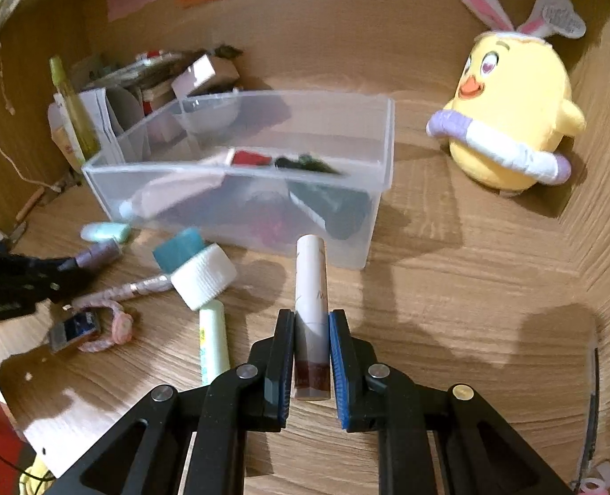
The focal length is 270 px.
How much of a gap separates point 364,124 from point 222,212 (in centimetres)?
17.1

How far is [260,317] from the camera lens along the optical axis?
16.8 cm

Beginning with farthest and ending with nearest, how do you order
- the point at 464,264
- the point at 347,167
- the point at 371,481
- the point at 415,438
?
1. the point at 347,167
2. the point at 464,264
3. the point at 371,481
4. the point at 415,438

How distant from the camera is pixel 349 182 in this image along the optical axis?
13.4 cm

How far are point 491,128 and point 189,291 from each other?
0.828 feet

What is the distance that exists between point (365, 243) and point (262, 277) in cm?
7.4

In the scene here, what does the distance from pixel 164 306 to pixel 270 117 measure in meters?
0.220

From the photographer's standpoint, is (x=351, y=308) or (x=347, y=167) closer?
(x=351, y=308)

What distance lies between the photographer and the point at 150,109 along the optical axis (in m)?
0.308

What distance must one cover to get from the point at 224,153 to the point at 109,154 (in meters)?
0.146

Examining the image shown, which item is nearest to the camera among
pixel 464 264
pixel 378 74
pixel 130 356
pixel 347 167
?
pixel 130 356

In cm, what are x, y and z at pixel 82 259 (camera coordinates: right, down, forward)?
(-19.3, 0.9, 18.1)

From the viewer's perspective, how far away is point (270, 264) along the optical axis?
0.197 m

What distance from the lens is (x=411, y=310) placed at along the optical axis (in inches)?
6.43

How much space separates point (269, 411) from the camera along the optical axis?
0.063m

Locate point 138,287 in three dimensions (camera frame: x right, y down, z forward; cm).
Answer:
(-12.4, 2.9, 17.6)

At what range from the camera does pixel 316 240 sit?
145 millimetres

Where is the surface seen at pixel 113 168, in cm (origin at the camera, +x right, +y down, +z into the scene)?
(-15.3, -6.4, 17.5)

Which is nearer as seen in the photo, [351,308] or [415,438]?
[415,438]

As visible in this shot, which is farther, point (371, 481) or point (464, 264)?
point (464, 264)

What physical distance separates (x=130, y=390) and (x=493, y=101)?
354 millimetres

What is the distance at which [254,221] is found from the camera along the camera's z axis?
0.592 feet

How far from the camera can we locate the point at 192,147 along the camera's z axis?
32.3 cm
